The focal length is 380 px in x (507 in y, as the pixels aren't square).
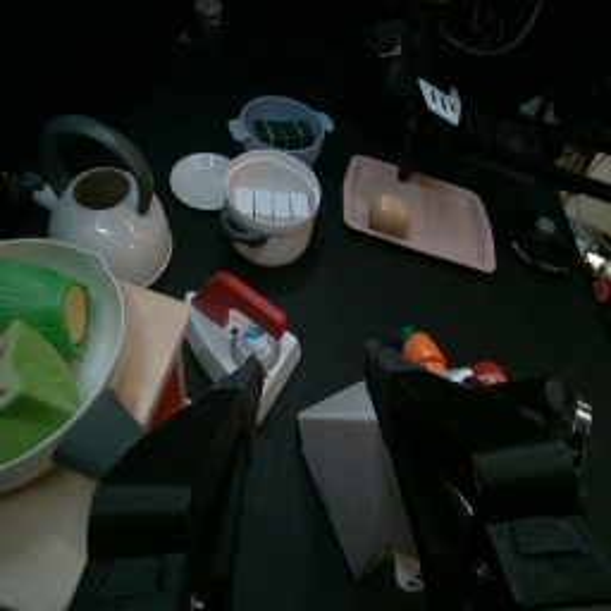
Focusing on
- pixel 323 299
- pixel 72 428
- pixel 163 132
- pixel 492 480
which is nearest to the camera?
pixel 492 480

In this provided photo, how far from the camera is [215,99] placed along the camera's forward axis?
61.6 cm

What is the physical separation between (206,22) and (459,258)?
0.67 metres

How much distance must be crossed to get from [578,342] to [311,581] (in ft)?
1.32

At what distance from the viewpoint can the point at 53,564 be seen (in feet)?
0.54

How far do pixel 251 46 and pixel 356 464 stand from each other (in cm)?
72.8

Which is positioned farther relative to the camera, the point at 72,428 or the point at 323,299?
the point at 323,299

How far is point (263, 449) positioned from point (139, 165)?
0.23 metres

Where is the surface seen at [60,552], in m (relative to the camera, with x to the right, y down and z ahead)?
(-0.110, 0.082, 0.166)

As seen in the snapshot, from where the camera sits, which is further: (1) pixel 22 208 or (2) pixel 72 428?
(1) pixel 22 208

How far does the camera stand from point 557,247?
53.8 cm

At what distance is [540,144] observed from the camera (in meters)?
0.75

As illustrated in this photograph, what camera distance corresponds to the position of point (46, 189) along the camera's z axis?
0.37 m

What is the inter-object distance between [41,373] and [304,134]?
0.45 meters

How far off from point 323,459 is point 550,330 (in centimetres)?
35.3

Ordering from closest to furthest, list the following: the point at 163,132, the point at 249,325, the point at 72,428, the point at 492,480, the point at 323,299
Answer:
the point at 492,480
the point at 72,428
the point at 249,325
the point at 323,299
the point at 163,132

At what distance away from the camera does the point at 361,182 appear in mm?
560

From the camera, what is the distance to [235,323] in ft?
1.14

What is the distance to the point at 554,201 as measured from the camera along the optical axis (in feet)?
2.08

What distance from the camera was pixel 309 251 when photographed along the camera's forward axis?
1.531ft

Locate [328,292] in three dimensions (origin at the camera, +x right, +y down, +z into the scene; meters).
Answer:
(0.025, -0.014, 0.437)

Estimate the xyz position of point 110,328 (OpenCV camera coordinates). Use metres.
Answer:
(-0.111, 0.009, 0.212)

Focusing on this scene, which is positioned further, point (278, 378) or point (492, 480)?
point (278, 378)
